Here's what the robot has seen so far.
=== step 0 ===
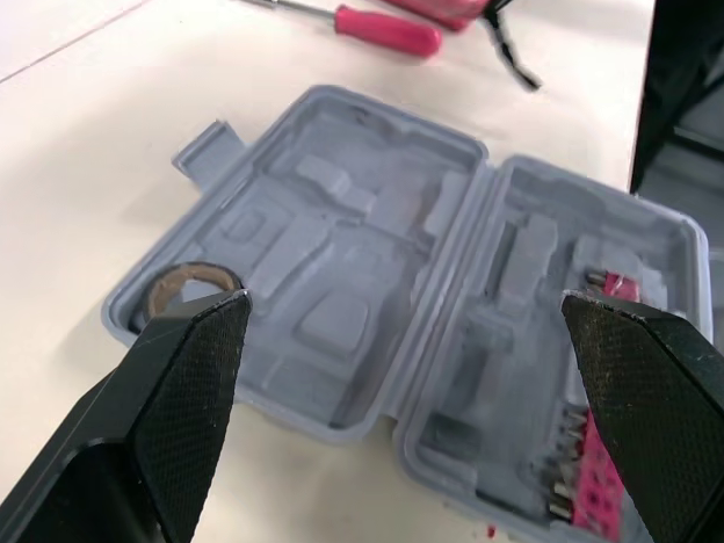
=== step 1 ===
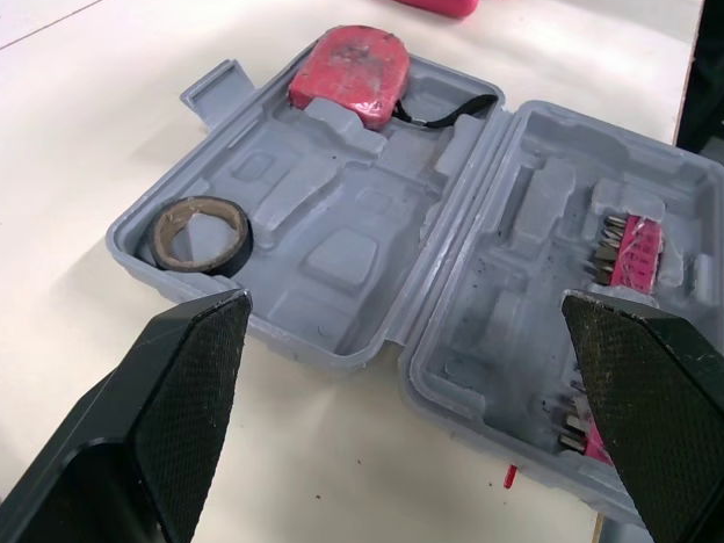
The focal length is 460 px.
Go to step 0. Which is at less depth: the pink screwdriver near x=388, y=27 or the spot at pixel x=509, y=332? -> The spot at pixel x=509, y=332 is in front.
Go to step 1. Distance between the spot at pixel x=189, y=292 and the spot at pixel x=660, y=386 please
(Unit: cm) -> My estimate is 15.4 cm.
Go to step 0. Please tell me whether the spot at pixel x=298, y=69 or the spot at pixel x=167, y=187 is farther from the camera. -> The spot at pixel x=298, y=69.
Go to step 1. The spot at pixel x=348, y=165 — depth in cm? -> It's 24.1 cm away.
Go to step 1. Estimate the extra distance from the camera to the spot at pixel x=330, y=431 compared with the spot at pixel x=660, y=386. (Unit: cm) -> It's 9.7 cm deeper.
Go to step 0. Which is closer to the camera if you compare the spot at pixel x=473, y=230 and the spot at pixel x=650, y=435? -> I'd say the spot at pixel x=650, y=435.
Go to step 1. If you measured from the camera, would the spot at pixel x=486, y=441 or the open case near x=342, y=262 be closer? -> The spot at pixel x=486, y=441 is the nearer one.
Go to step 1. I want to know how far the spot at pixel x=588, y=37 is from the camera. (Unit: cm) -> Maybe 34.4 cm.
